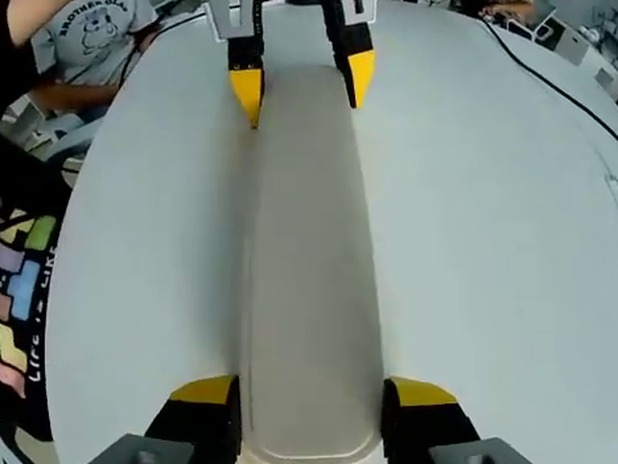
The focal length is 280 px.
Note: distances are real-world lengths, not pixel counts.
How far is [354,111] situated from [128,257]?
18.7 cm

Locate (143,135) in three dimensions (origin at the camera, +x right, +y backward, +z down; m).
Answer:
(-0.139, -0.195, -0.084)

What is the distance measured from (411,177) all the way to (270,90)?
0.365ft

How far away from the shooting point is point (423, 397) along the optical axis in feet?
0.26

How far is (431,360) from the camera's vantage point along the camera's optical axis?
119mm

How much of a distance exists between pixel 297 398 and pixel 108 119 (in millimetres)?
296

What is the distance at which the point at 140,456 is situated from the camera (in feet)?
0.14

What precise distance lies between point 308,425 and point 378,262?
0.292 feet

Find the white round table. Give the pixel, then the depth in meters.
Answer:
(503, 241), 0.149 meters

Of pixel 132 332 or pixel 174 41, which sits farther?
pixel 174 41

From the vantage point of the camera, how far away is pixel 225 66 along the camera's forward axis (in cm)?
23.8

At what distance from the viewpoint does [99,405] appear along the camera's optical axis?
10.3cm

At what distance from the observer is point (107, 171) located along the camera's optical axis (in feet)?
0.59

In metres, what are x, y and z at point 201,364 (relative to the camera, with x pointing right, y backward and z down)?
(-0.054, -0.119, 0.064)

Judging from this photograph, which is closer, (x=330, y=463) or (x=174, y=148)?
(x=330, y=463)

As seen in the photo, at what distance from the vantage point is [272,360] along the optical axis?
0.09 m

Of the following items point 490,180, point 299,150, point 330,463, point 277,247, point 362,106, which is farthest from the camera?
point 362,106

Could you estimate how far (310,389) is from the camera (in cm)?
8.8
